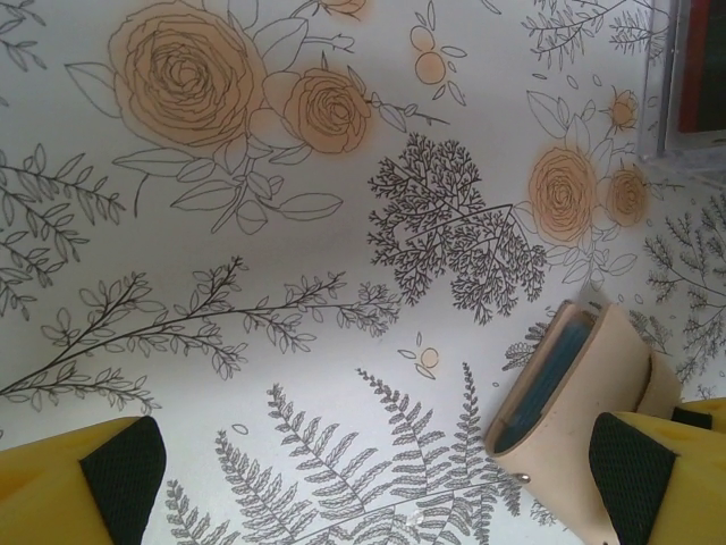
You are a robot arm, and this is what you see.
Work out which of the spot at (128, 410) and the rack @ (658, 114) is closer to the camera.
Closer: the spot at (128, 410)
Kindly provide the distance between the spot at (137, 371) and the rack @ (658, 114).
About 9.4 in.
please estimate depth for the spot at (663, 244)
Roughly 8.5 in from the viewpoint.
